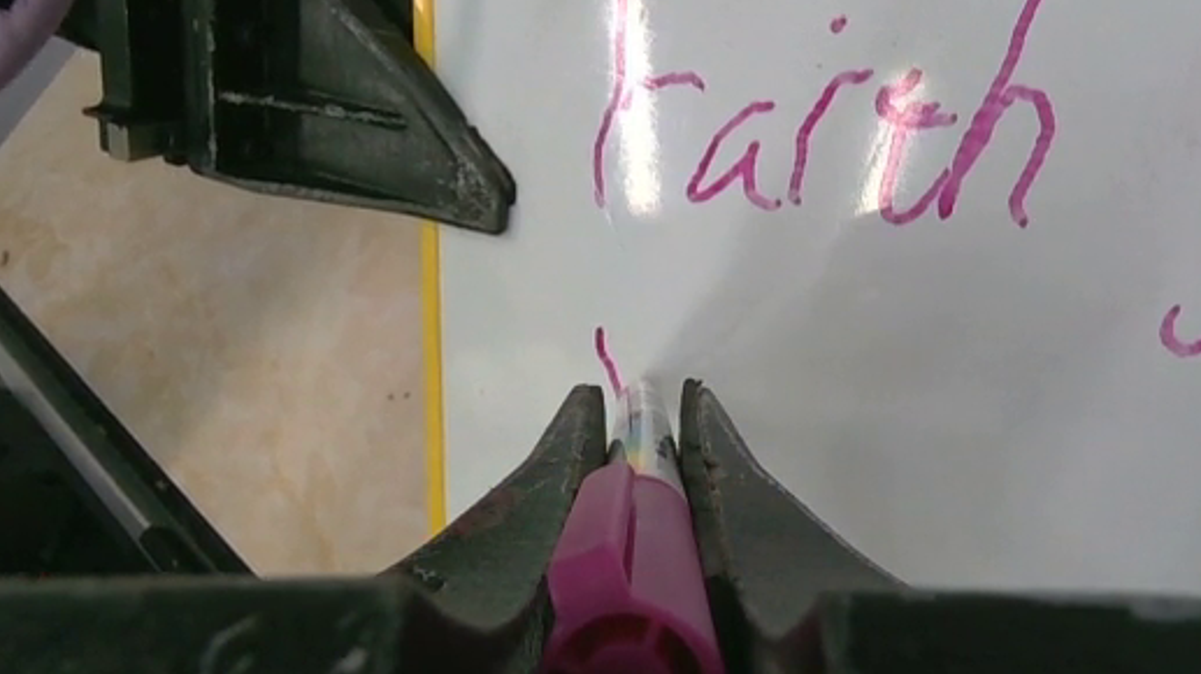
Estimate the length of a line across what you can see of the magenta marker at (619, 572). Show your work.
Actual size ≈ 1.3 cm
Edges: (550, 564), (702, 583)
Size in pixels = √((702 − 550)² + (583 − 564)²) = 153 px
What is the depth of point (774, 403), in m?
0.207
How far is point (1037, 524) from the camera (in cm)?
18.4
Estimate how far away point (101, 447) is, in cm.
43.4
